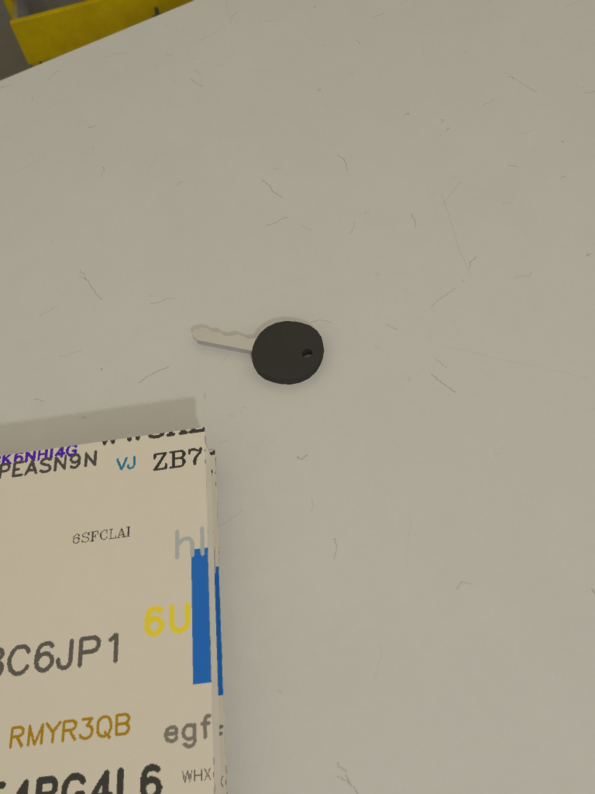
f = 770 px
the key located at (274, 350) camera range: 0.29 meters
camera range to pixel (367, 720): 0.22 meters
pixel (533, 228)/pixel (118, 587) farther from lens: pixel (533, 228)
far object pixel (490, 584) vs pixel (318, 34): pixel (318, 34)
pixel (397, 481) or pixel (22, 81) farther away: pixel (22, 81)
